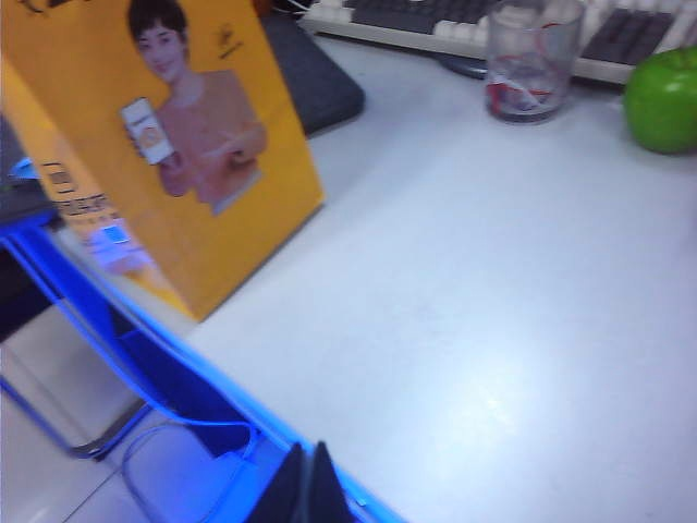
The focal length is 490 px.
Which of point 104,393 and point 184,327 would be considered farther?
point 104,393

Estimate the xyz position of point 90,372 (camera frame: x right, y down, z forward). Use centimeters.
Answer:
(-70.6, 30.0, 133.3)

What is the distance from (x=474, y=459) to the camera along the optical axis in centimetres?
26.2

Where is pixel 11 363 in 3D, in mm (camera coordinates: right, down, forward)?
(-962, 290, 1391)

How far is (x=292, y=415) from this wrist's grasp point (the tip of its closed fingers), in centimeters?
20.6

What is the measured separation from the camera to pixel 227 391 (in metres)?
0.30

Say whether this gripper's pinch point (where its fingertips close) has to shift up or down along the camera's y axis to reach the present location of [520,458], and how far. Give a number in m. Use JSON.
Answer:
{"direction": "down", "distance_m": 0.066}

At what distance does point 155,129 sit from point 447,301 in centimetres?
21.0

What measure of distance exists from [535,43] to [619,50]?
10.1cm

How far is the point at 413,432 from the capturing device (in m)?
0.28

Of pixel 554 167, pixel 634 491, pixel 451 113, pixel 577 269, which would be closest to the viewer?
pixel 634 491

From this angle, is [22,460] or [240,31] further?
[22,460]

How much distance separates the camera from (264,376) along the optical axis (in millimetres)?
313

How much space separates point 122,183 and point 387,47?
0.44 metres

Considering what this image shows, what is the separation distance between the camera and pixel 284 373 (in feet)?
1.03

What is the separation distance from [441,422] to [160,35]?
0.859 feet

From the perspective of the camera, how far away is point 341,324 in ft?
1.09

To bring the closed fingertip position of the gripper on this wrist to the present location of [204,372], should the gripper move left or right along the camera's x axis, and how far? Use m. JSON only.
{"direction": "left", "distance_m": 0.087}

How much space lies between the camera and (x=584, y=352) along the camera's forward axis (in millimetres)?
296

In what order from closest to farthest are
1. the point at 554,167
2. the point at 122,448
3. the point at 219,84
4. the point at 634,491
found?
the point at 634,491, the point at 219,84, the point at 554,167, the point at 122,448

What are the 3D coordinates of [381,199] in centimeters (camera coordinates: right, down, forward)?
(2.3, -5.1, 41.7)

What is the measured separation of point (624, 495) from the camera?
0.24 metres

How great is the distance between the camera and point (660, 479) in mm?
243

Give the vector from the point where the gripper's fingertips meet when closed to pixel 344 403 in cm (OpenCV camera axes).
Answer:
(0.3, 4.8, 19.8)

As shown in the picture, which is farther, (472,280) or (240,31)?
(472,280)

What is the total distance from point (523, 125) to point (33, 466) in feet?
4.33

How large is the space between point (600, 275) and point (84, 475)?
4.035 feet
